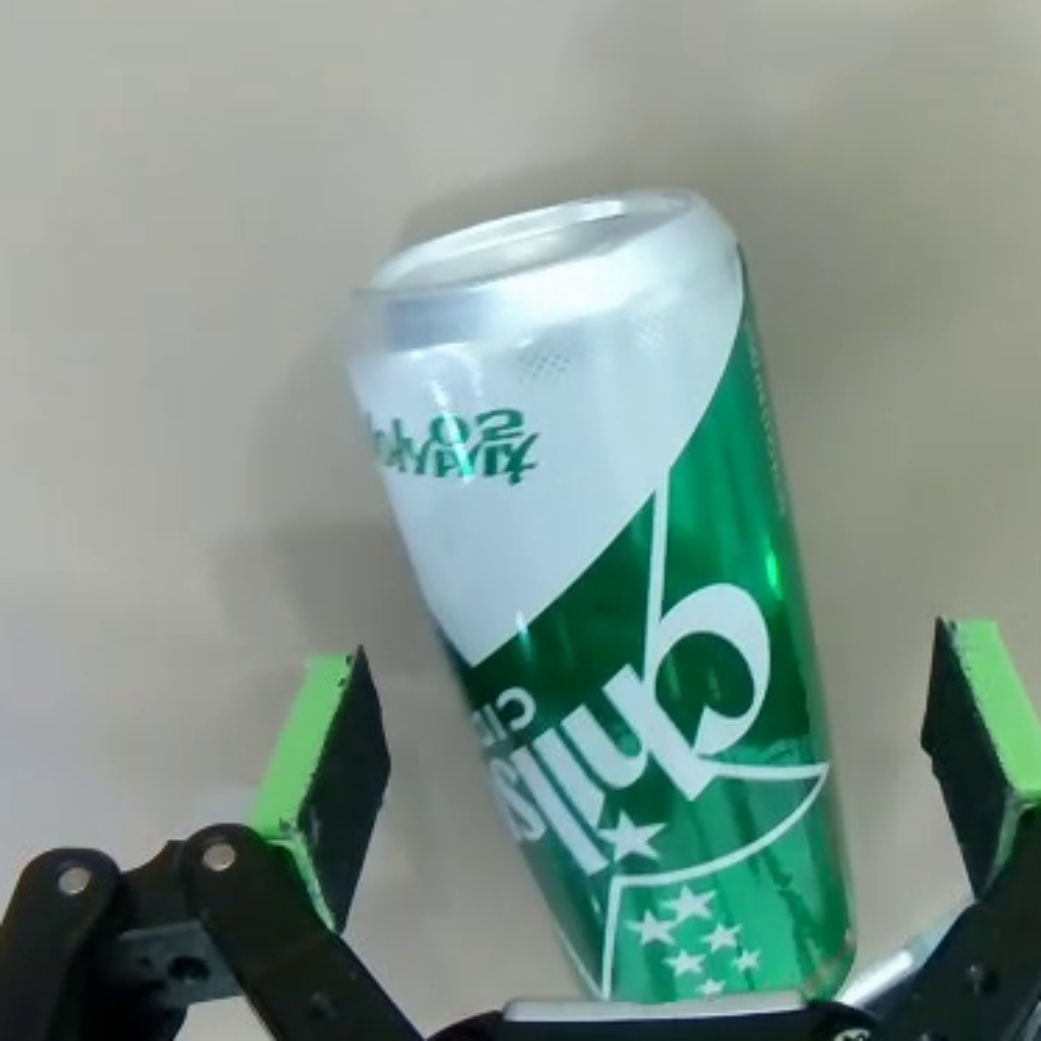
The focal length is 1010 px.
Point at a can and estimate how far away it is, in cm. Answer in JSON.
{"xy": [556, 369], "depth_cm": 10.6}
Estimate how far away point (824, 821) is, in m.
0.138
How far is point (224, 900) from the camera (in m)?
0.092
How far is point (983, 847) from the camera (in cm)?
11.3
